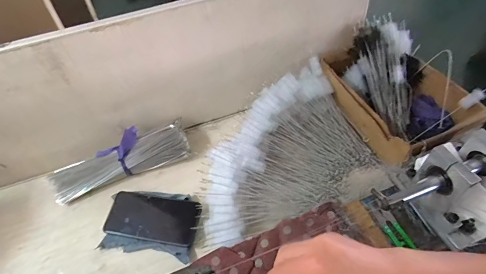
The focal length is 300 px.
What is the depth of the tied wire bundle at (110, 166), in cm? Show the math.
Edge pixels: (54, 193), (186, 136)
Actual size across the line of sight ≈ 27.8 cm
Size in the image = √((186 − 54)² + (193 − 136)²) = 144 px
Distance = focal length × actual size / size in the image = 300 × 27.8 / 144 = 57.9 cm
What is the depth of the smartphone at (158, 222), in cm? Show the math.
Edge pixels: (110, 210), (196, 225)
Actual size across the line of sight ≈ 15.1 cm
Size in the image = √((196 − 110)² + (225 − 210)²) = 87 px
Distance = focal length × actual size / size in the image = 300 × 15.1 / 87 = 52.1 cm
